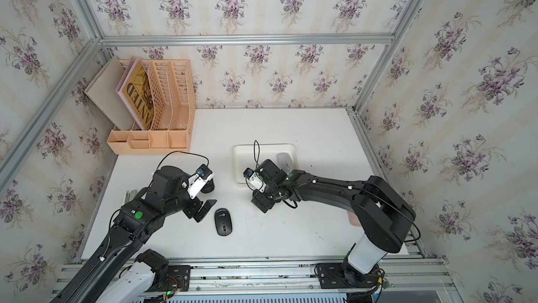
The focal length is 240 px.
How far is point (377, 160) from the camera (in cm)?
108.8
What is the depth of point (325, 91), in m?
1.21
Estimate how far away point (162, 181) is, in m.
0.53
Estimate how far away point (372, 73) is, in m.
1.11
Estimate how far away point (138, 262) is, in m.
0.63
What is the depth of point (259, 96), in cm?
122.8
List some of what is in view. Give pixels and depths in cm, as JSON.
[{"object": "black Lecoo scroll mouse", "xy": [223, 217], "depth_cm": 85.2}, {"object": "aluminium frame rail front", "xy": [414, 274], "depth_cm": 76.2}, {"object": "yellow cover book", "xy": [136, 91], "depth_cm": 96.6}, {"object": "peach desk file organizer", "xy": [149, 106], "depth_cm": 106.6}]
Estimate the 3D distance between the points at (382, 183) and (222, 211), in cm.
54.0
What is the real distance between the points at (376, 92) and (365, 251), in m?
0.83
